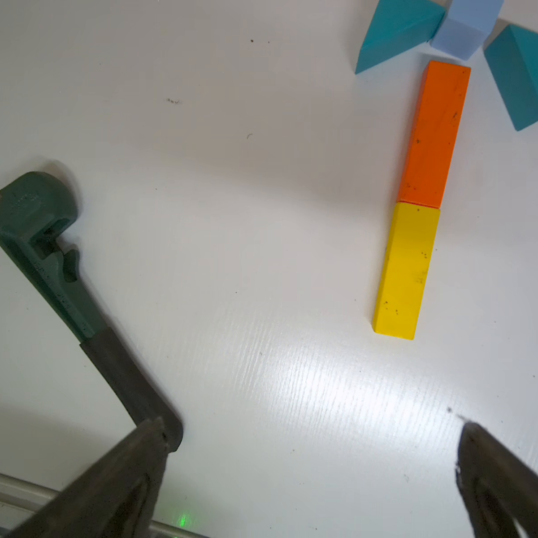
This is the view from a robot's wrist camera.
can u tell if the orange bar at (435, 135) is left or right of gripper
Right
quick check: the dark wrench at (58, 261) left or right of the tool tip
Left
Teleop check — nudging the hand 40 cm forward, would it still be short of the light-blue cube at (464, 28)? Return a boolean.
False
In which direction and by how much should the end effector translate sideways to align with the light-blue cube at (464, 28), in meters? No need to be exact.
0.10 m to the right
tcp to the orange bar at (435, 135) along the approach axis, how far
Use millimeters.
~160 mm
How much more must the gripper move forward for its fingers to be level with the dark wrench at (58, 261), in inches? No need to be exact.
~5 in
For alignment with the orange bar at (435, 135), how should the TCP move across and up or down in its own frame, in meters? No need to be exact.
0.09 m to the right / 0.07 m up
